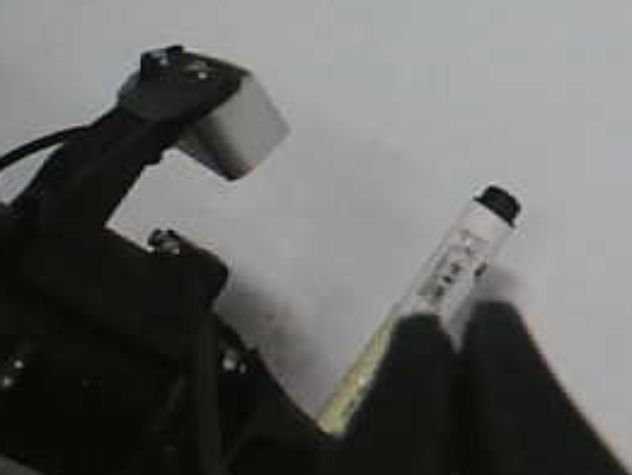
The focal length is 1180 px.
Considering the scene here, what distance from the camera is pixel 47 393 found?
31.9cm

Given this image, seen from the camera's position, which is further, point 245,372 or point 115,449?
point 245,372

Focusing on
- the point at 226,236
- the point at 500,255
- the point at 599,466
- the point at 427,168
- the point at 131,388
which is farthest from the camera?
the point at 226,236

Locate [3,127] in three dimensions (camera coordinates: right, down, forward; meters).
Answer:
(-0.141, -0.051, 0.560)

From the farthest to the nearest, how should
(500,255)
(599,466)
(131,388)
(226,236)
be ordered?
(226,236), (500,255), (131,388), (599,466)

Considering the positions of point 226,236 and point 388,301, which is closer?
point 388,301

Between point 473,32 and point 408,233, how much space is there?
3.35 inches

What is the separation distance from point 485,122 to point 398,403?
0.341 m

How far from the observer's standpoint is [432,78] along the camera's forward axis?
449mm

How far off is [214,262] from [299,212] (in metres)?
0.107

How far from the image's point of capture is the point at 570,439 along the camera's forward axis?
0.289ft

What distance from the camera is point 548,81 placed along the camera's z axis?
0.421 metres

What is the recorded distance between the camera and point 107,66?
544 millimetres

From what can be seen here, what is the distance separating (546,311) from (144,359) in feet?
0.431

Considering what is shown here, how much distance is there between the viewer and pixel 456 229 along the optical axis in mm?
380

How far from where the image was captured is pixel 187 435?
1.064 feet

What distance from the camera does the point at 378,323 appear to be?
415 millimetres

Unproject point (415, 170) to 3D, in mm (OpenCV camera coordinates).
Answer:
(36, -24, 434)

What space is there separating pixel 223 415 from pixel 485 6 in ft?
0.646

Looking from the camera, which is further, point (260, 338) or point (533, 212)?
point (260, 338)

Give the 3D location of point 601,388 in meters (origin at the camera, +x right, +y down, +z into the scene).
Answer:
(0.087, 0.046, 0.365)

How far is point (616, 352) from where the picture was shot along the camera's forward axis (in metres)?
0.367
